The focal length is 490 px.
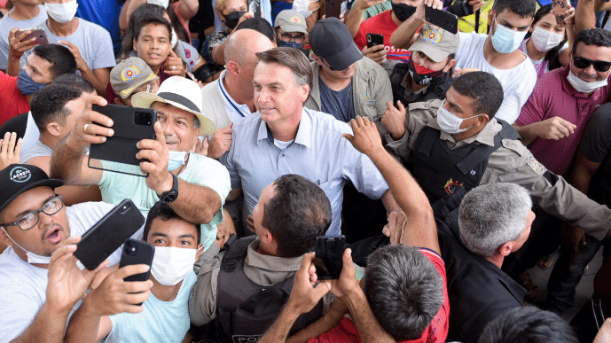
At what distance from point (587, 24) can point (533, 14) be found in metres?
0.75

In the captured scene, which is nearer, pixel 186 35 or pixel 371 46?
pixel 371 46

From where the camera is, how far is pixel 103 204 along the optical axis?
8.05ft

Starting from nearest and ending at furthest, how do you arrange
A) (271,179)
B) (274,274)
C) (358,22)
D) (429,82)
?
(274,274), (271,179), (429,82), (358,22)

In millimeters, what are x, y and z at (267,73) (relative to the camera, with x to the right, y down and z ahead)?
(-230, -590, 2897)

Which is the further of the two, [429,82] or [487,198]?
[429,82]

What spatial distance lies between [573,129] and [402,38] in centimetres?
147

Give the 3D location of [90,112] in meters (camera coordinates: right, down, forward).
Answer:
(-0.90, -0.25, 1.99)

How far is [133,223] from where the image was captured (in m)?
1.74

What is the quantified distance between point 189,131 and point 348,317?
141 centimetres

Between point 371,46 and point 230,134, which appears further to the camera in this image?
point 371,46

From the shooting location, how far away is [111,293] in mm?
1546

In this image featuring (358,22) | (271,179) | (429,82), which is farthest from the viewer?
(358,22)

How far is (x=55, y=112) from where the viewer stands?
2756 millimetres

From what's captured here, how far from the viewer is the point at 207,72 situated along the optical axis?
4.45 meters

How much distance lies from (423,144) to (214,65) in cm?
229

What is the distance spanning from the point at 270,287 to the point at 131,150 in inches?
33.1

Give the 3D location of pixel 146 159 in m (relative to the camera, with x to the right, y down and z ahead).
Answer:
(-0.65, -0.05, 1.97)

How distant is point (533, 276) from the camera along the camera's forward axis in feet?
13.9

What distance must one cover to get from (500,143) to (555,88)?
1.10 metres

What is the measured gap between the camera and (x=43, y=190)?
2.06m

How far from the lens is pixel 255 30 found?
11.6ft

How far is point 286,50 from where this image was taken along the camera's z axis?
298cm
